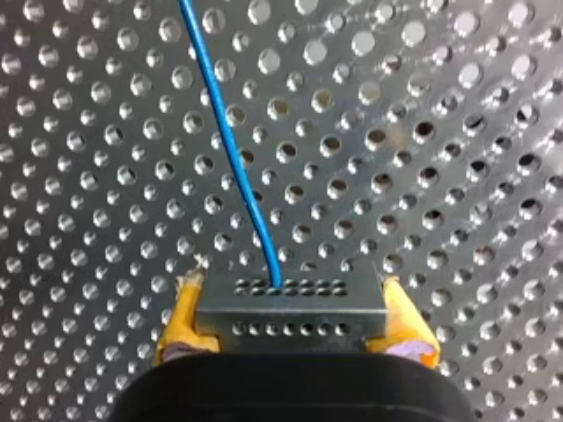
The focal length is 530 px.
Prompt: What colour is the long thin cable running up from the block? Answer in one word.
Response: Blue

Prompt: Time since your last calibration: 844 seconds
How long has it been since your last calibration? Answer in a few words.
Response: 844 seconds

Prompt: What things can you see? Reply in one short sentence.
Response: I can see a thin blue cable, a grey block with rows of holes, yellow-orange gripper fingers and a perforated metal surface.

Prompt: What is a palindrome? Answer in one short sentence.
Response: A palindrome is a word or phrase that reads the same forwards and backwards.

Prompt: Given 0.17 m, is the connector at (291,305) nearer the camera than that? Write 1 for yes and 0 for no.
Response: 1

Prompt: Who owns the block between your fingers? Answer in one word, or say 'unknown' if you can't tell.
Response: Unknown

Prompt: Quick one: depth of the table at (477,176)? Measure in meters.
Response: 0.229 m

